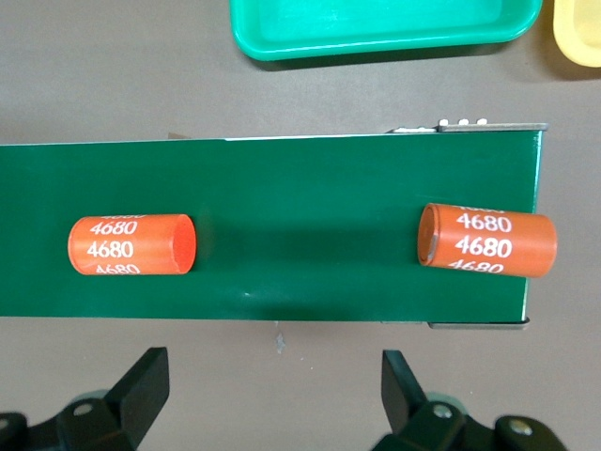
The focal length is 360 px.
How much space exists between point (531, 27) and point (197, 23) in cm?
29.7

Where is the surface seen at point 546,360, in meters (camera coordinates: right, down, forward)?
(0.247, 0.135, 0.365)

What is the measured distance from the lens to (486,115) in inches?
12.91

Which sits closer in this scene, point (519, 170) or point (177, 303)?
point (519, 170)

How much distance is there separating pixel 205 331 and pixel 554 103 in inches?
15.83

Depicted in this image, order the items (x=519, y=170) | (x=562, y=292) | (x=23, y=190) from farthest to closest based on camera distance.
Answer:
1. (x=562, y=292)
2. (x=23, y=190)
3. (x=519, y=170)

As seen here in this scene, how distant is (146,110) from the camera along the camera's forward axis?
13.88 inches

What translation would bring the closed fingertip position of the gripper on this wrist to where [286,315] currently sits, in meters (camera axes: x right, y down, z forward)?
(-0.002, 0.013, 0.136)

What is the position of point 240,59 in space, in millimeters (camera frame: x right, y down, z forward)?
(-58, -156, 336)

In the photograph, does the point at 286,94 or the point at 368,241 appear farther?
the point at 286,94

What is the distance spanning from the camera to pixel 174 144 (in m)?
0.284

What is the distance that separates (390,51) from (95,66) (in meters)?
0.281

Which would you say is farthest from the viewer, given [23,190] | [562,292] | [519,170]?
[562,292]

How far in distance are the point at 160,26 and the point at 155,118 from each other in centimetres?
8.4

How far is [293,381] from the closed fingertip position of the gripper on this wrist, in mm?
251

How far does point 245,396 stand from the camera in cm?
39.9

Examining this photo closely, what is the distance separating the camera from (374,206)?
280 mm

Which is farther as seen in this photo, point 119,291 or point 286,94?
point 286,94

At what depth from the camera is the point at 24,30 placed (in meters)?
0.348

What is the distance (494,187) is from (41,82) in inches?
16.78

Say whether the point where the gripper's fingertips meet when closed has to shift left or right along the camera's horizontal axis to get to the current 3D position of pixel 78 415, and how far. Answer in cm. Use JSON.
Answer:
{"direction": "left", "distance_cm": 5.3}

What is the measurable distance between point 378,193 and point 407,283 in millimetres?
76

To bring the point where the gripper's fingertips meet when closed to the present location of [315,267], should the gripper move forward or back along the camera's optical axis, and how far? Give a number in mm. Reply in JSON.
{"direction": "forward", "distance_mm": 128}

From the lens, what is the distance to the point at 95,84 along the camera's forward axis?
35.2cm

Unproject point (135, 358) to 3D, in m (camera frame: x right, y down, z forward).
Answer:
(-0.186, 0.146, 0.401)

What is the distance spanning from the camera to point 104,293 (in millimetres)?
309

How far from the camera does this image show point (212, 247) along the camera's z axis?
0.295m
